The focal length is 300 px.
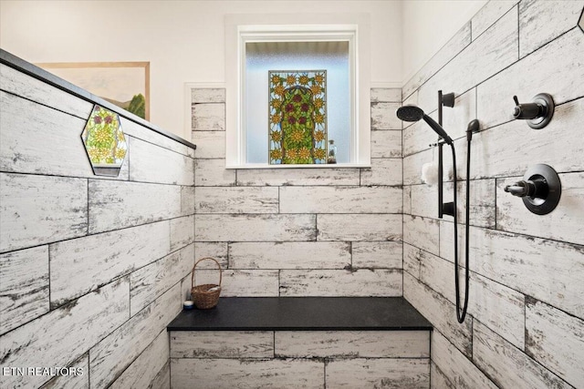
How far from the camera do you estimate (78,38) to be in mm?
2182

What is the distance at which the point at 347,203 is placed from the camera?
2150 millimetres

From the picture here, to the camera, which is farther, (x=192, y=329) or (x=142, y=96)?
(x=142, y=96)

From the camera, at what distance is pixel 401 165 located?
7.08 ft

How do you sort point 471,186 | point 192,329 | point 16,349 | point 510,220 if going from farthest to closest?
point 192,329 → point 471,186 → point 510,220 → point 16,349

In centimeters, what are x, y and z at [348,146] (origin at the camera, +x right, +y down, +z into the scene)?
(44, -38, 231)

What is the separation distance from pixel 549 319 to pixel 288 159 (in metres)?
1.73

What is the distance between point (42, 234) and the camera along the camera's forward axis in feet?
2.72

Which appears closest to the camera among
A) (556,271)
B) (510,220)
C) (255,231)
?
(556,271)

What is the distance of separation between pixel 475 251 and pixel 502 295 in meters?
0.21

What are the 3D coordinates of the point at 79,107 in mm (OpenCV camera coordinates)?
(-709, -293, 995)

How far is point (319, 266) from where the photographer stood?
2.15 m

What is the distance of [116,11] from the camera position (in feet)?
7.13

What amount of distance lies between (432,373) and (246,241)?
1.39 metres

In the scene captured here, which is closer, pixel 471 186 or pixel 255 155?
pixel 471 186

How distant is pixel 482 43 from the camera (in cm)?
125

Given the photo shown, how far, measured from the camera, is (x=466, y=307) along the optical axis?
4.13ft

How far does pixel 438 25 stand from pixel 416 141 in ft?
2.14

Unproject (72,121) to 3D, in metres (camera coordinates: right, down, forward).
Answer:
(-0.71, -0.24, 0.96)

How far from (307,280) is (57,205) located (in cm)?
162

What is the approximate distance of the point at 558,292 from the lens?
0.88 m

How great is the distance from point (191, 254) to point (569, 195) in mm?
1982

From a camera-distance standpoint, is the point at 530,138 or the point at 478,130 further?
the point at 478,130
